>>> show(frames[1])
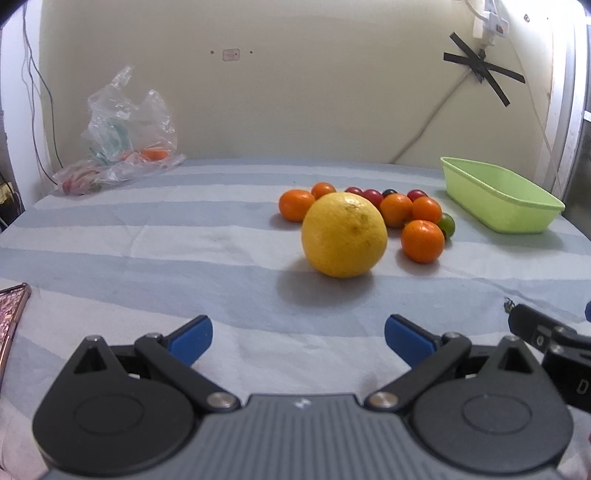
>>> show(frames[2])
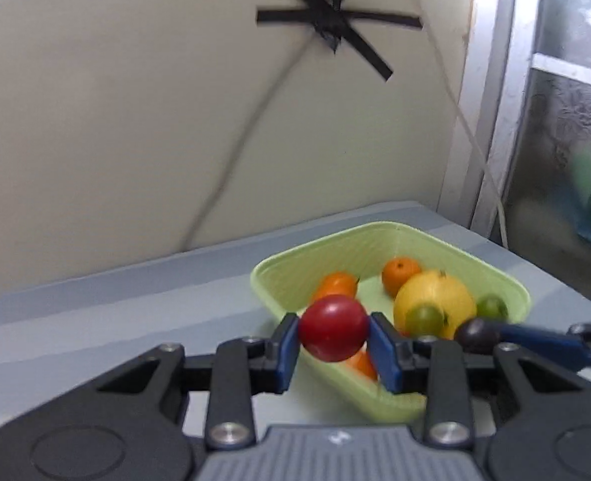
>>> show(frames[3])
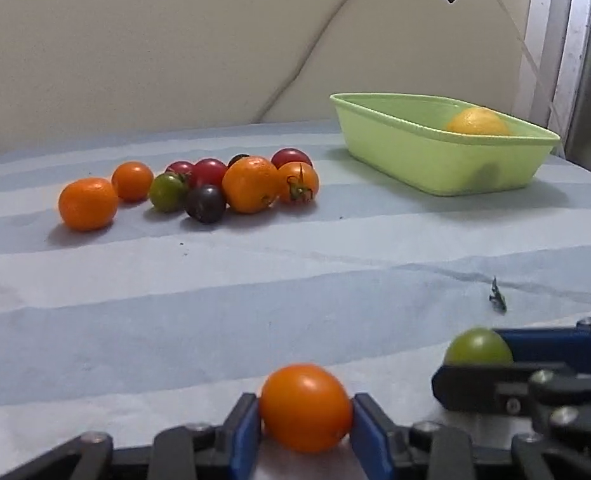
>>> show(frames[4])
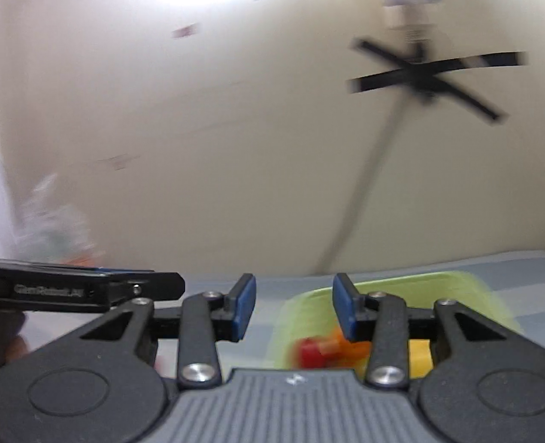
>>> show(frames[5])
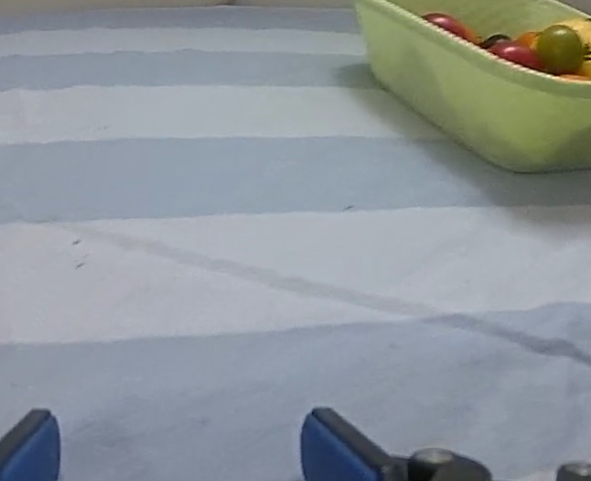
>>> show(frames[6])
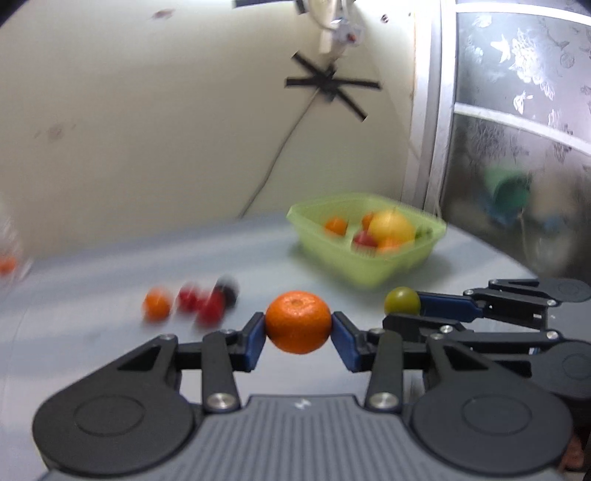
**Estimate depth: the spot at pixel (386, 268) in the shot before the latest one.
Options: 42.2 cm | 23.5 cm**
23.5 cm

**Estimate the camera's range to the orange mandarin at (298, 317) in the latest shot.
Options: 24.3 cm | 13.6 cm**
13.6 cm

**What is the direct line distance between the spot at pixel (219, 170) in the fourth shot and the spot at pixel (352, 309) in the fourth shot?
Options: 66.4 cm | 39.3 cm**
39.3 cm

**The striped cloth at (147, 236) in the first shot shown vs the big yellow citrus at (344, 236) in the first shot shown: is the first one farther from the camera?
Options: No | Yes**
Yes

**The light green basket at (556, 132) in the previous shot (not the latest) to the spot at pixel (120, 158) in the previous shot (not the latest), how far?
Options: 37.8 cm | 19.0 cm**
19.0 cm

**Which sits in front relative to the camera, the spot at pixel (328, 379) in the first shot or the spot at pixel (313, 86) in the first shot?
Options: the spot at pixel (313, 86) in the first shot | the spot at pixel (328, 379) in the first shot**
the spot at pixel (328, 379) in the first shot

